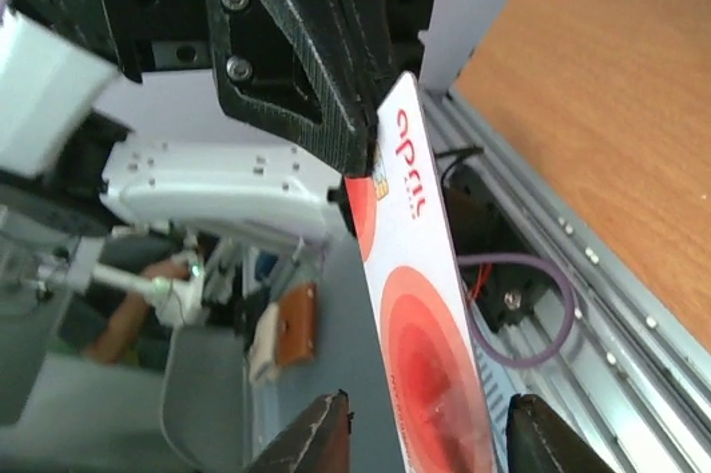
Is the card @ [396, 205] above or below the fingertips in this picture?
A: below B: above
B
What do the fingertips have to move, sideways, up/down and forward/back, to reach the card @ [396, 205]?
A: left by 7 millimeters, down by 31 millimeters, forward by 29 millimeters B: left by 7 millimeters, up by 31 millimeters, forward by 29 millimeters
B
